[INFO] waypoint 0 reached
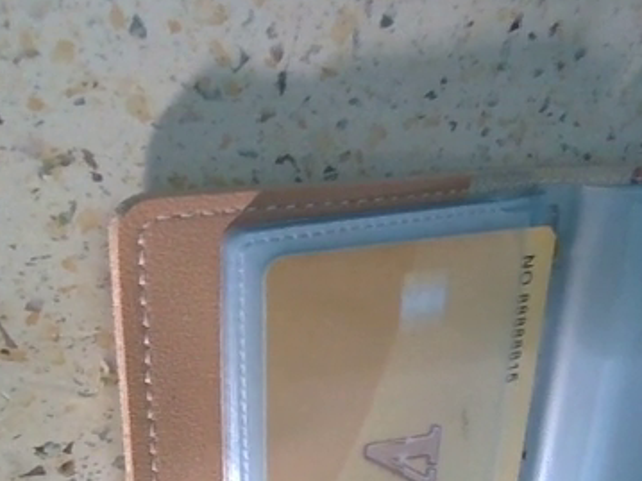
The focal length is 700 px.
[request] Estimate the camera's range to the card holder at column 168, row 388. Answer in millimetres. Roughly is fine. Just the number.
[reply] 101
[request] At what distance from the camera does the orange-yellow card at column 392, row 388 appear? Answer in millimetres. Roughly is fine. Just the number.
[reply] 113
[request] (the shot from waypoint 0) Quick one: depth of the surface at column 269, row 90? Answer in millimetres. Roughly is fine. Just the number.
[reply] 101
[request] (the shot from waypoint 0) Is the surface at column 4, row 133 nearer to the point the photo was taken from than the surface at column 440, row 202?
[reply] yes
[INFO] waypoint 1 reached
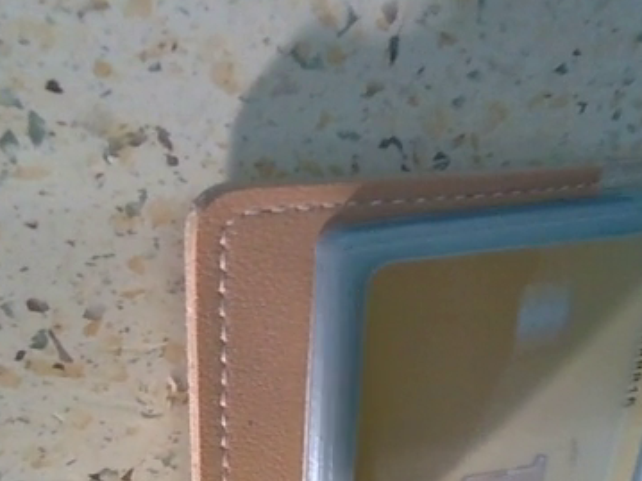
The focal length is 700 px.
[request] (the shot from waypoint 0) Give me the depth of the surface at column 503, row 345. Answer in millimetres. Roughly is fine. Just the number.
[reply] 122
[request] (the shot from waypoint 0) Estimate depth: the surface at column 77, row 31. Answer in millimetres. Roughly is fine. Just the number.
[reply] 88
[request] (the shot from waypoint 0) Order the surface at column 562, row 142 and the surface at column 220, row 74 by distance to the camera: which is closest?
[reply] surface at column 220, row 74
